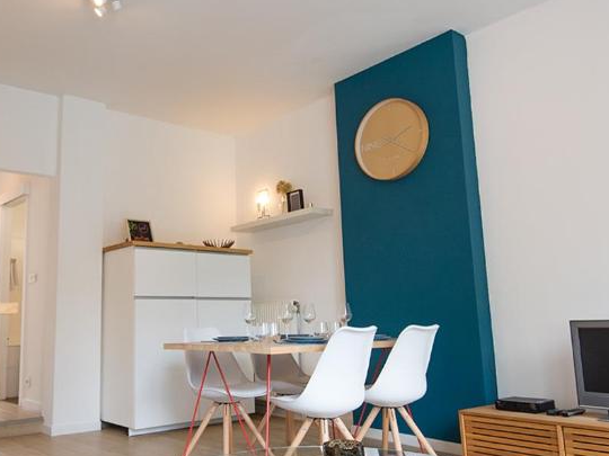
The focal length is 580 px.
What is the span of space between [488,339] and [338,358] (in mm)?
1529

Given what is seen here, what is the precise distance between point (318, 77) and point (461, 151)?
139 centimetres

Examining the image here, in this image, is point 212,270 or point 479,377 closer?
point 479,377

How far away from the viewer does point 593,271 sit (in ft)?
12.2

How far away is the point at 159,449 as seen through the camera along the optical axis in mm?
3894

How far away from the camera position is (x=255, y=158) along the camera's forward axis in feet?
19.6

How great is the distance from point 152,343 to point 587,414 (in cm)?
291

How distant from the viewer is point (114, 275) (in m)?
4.71

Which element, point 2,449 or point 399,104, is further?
point 399,104

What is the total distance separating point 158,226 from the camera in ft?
17.8

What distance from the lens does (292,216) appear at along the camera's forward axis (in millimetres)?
5101

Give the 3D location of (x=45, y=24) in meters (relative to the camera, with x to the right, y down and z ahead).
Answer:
(-1.72, -1.37, 3.68)

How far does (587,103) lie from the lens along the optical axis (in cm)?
384

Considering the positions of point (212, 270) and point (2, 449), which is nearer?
point (2, 449)

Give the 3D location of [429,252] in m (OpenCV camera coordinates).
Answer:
(0.83, 0.17, 4.27)

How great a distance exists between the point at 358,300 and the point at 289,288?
0.93 metres

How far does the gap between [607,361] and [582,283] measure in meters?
0.55

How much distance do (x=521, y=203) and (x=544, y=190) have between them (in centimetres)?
15

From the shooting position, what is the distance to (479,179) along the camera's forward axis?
14.0ft

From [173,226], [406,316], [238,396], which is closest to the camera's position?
[238,396]

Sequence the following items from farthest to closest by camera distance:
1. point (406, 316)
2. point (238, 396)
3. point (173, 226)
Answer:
1. point (173, 226)
2. point (406, 316)
3. point (238, 396)

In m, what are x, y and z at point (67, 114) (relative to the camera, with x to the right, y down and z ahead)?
(-2.05, -0.99, 4.80)

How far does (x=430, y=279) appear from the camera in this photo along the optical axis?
4245mm
